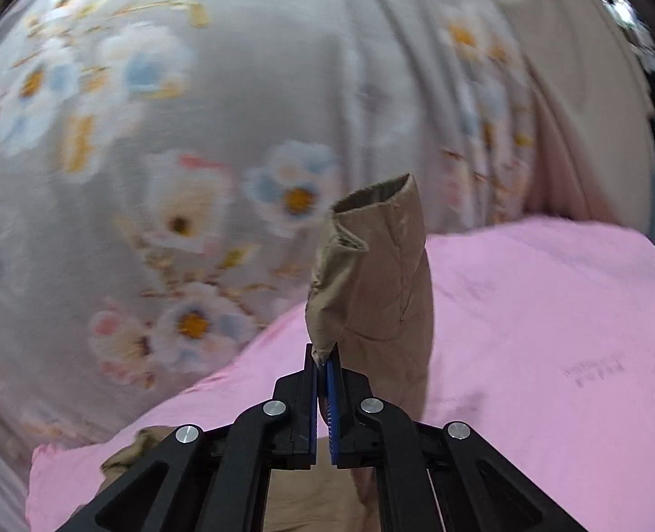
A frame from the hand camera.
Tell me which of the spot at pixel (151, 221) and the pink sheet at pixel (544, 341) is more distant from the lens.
spot at pixel (151, 221)
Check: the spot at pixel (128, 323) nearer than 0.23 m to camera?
no
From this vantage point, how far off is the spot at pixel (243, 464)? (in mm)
50
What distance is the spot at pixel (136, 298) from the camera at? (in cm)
41.6
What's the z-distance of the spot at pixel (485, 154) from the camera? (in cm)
47.1
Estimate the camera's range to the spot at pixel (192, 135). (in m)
0.368
